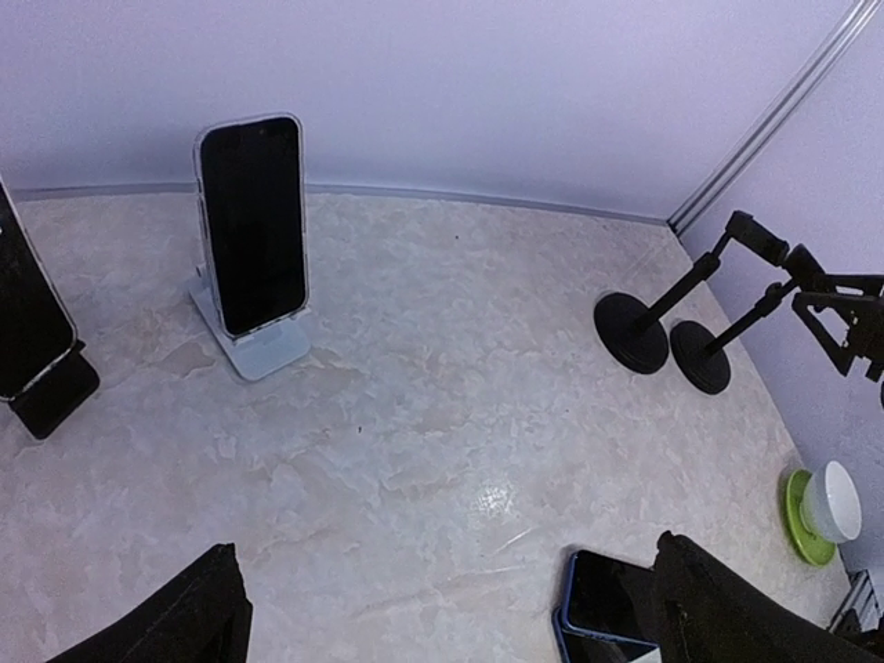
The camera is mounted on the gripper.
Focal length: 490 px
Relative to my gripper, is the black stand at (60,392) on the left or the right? Left, I think.
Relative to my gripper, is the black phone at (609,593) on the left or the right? Right, I think.
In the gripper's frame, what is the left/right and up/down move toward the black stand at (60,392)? The in-plane displacement from the gripper axis to the black stand at (60,392) amounts to 28.0 cm left and 7.4 cm down.
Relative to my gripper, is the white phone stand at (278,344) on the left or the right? Left, I think.
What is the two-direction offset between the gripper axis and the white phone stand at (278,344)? The in-plane displacement from the gripper axis to the white phone stand at (278,344) amounts to 13.2 cm left and 8.6 cm down.
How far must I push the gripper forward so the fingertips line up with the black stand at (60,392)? 16.9 cm along the approach axis.
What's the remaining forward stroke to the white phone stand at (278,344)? The white phone stand at (278,344) is 27.1 cm ahead.
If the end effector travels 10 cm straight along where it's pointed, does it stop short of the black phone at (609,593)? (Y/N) Y
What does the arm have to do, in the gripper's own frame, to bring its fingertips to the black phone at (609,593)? In the gripper's frame, the offset from the fingertips to the black phone at (609,593) is 13.8 cm right, 26.3 cm down and 15.7 cm forward.
